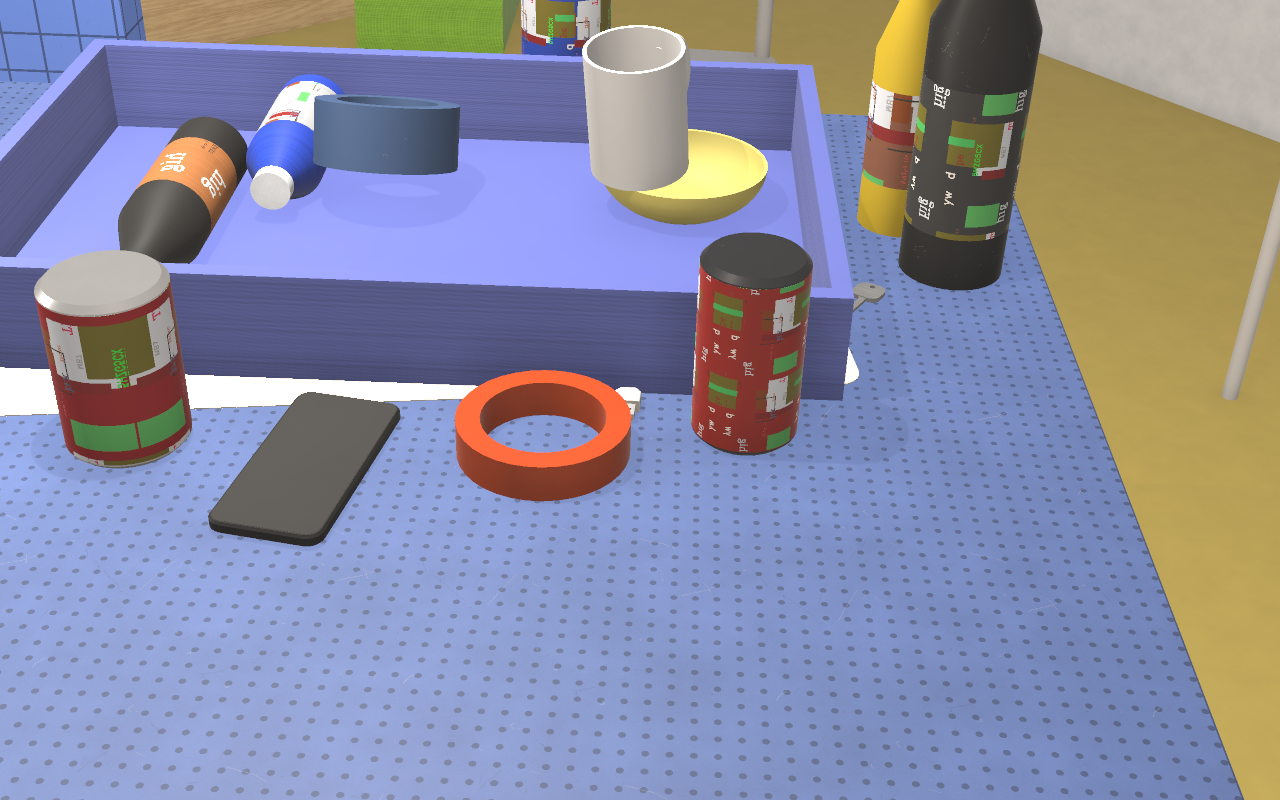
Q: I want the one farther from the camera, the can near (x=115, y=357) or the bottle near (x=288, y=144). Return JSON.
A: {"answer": "bottle"}
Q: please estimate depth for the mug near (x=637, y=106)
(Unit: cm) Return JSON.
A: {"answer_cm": 111.9}
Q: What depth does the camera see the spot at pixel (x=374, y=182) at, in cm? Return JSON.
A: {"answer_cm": 125.5}
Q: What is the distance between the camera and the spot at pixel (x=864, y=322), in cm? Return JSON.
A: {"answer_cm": 109.2}
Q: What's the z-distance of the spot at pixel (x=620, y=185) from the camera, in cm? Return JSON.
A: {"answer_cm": 116.4}
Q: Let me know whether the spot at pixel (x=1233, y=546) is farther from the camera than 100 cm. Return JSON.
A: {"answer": true}
